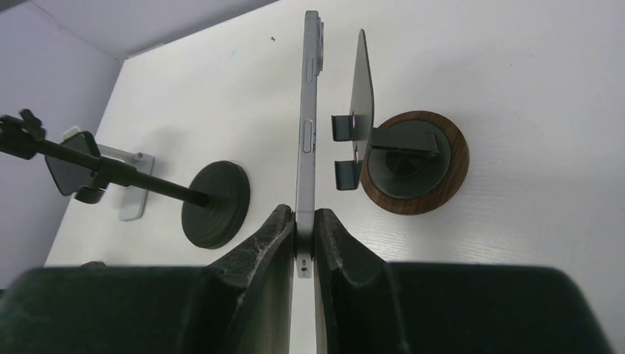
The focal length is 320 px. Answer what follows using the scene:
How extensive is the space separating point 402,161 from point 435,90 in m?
0.077

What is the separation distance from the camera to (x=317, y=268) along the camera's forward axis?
0.372 ft

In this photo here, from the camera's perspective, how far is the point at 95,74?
78.4 cm

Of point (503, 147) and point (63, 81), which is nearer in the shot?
point (503, 147)

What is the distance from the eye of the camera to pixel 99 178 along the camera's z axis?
284 mm

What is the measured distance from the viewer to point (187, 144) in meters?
0.495

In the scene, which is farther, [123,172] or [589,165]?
[123,172]

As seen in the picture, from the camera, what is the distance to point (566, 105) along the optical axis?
225 mm

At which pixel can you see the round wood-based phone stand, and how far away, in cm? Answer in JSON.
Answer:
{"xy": [415, 161], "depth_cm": 26.3}

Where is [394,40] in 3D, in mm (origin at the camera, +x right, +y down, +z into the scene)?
(88, -141, 330)

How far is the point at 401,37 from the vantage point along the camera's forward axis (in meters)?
0.326

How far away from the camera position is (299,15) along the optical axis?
436 millimetres

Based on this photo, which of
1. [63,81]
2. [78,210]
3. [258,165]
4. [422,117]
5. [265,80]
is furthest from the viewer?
[63,81]

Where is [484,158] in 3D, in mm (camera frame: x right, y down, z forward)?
(136, -14, 246)

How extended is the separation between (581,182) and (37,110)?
936 mm

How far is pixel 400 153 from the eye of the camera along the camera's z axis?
0.270 meters

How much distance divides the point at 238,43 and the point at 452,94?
358 millimetres

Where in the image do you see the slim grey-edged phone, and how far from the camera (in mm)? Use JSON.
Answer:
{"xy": [307, 110], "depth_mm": 144}

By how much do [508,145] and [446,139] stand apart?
0.045 meters
